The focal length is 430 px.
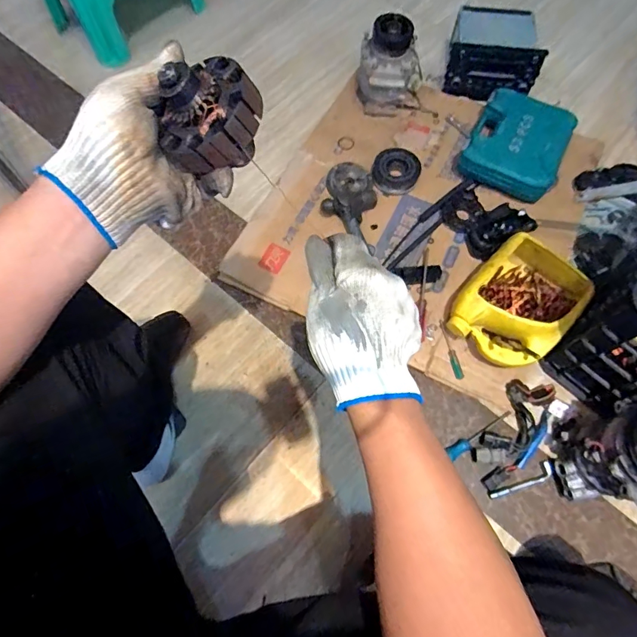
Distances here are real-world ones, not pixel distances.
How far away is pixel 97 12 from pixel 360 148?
31.73 inches

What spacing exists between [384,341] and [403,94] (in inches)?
38.90

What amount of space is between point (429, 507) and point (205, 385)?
0.62 m

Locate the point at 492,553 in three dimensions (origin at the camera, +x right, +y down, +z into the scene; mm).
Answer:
(100, 135, 248)

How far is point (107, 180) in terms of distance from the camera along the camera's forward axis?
28.7cm

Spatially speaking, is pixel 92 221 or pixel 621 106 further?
pixel 621 106

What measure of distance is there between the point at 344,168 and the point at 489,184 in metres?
0.32

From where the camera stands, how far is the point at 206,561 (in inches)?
27.60

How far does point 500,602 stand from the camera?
23.3 centimetres

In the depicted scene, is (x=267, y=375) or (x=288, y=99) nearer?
(x=267, y=375)

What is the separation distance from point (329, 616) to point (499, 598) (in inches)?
7.54

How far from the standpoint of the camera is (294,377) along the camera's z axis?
821 mm

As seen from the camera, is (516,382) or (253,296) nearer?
(516,382)

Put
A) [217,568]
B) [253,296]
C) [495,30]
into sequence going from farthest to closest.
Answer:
[495,30] → [253,296] → [217,568]

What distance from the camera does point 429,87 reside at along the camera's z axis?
1.12 meters

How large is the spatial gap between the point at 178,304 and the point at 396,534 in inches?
28.17

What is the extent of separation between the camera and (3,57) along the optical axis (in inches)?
45.86

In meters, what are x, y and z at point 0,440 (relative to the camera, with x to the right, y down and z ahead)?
(-0.252, 0.097, 0.343)

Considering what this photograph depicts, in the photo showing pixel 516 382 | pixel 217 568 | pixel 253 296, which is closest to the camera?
pixel 217 568

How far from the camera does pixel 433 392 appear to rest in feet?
2.64

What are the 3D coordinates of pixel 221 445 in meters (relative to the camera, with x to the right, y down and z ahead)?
(-0.174, 0.229, 0.778)

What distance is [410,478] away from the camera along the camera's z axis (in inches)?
10.92

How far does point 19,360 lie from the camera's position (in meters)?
0.32
